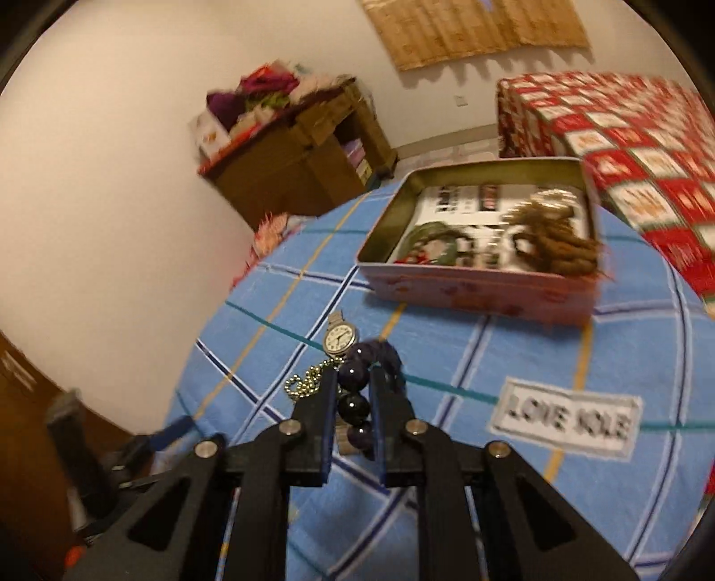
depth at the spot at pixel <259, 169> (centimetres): 110.3
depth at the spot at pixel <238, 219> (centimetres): 137.8
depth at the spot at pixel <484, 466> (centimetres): 6.1
